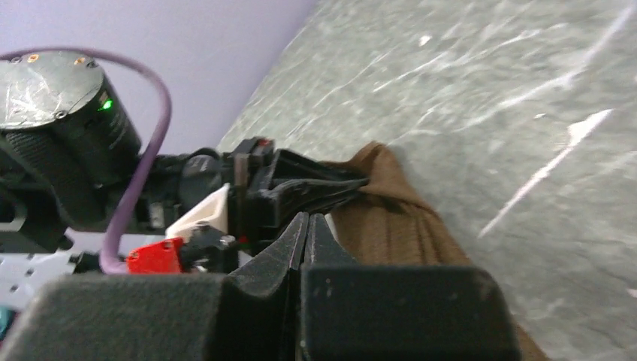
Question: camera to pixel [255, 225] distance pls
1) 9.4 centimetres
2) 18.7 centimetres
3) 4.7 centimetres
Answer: 2

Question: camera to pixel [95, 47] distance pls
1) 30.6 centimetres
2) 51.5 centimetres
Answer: 2

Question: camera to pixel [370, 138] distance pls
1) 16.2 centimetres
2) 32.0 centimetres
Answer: 2

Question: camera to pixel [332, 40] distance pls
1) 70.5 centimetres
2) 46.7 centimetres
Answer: 2

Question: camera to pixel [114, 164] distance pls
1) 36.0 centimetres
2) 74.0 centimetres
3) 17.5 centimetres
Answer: 3

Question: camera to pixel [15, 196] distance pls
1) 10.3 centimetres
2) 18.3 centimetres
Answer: 2

